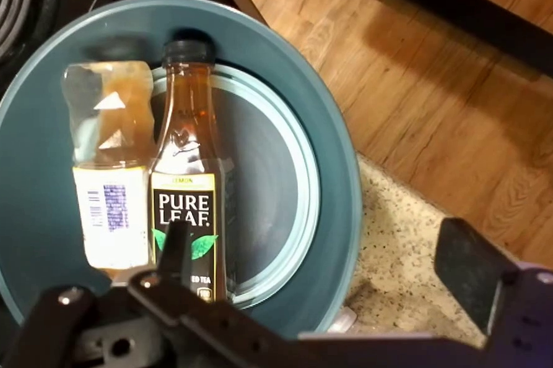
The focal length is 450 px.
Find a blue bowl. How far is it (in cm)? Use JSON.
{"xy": [122, 31], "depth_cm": 34.3}
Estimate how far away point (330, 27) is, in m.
1.207
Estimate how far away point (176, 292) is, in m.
0.111
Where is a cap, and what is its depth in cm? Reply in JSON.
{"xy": [186, 51], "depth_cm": 33.9}
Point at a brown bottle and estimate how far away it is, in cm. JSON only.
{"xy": [191, 183], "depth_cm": 34.0}
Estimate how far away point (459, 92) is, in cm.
113.5
